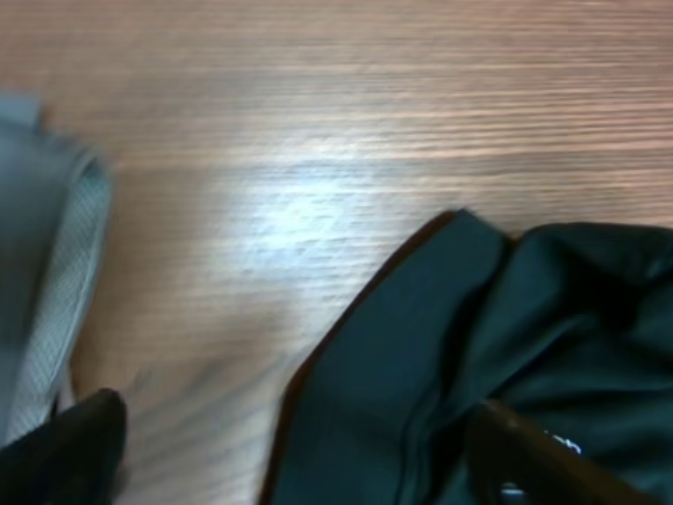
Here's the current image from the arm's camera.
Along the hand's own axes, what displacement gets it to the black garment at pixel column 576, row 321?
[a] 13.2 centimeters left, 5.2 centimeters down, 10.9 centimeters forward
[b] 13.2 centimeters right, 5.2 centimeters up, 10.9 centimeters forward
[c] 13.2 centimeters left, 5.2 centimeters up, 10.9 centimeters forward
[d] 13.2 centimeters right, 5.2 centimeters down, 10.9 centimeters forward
d
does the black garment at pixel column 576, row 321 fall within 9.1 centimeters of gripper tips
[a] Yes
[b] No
b
